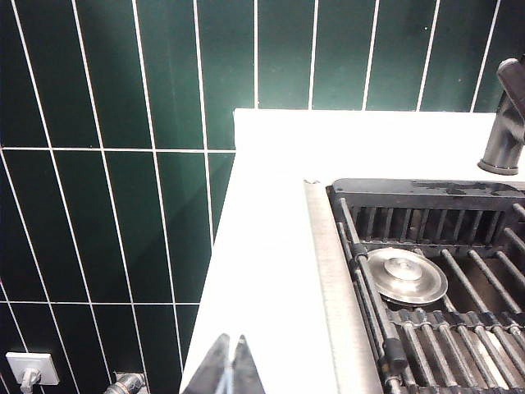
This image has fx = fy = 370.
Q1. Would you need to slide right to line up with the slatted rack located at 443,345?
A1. yes

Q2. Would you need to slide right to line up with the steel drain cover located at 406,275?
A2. yes

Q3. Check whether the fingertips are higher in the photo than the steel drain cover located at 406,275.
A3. no

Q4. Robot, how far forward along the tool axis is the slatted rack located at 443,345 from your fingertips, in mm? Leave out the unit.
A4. 164

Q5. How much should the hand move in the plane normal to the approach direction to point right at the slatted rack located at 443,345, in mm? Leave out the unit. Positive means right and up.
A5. [162, -197]

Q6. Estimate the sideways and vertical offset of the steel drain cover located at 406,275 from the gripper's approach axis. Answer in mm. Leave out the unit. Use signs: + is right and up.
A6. [144, -170]

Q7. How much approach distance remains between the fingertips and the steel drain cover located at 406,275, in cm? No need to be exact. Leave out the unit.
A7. 23

